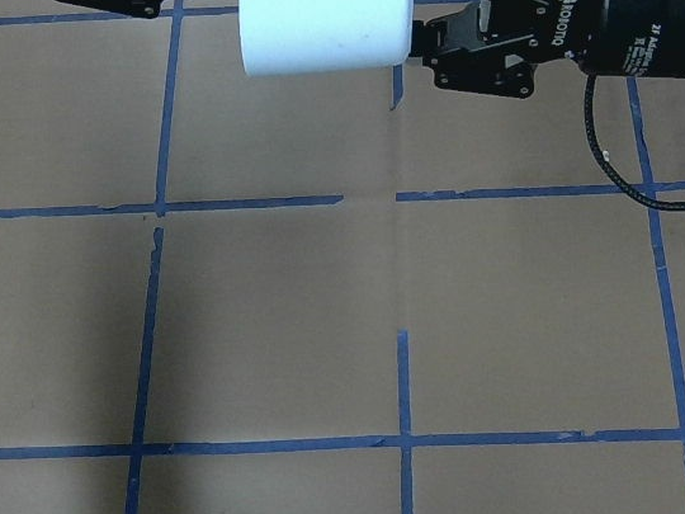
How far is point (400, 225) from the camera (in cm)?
86.9
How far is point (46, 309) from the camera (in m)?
0.855
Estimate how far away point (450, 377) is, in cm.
80.4
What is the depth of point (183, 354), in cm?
83.0
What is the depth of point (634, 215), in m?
0.862
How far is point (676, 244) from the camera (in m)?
0.847
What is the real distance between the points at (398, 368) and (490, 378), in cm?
8.4
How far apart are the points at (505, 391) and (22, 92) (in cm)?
60.1
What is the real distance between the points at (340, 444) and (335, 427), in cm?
1.7
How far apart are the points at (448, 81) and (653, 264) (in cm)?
41.2
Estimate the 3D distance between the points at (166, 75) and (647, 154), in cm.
51.1
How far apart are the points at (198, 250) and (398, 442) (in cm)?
27.0
